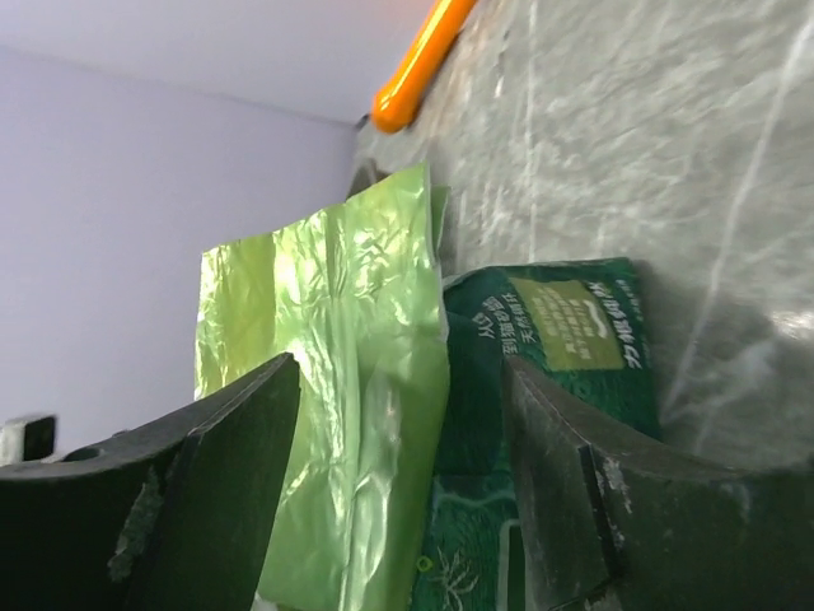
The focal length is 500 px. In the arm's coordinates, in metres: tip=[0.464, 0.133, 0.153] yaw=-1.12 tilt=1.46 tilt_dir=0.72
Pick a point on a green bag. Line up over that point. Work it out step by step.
Green bag: pixel (337, 289)
Going straight down, the gripper lands at: (398, 364)
Gap right in the image ≈ -0.006 m
Gap up in the image ≈ 0.024 m
Image right, in the arm's axes = (cos(yaw), sin(yaw)) = (cos(-1.12), sin(-1.12)) = (0.436, -0.900)
Image up, in the arm's axes = (-sin(yaw), cos(yaw)) = (0.900, 0.436)
Move = gap right × image right + gap up × image up = -0.006 × (0.436, -0.900) + 0.024 × (0.900, 0.436) = (0.019, 0.016) m
Goal = tip + move = (0.464, 0.133) + (0.019, 0.016) = (0.483, 0.149) m
Length of the move = √(0.019² + 0.016²) = 0.025 m
Already lined up (within 0.02 m)? 0.025 ≥ 0.02, so no
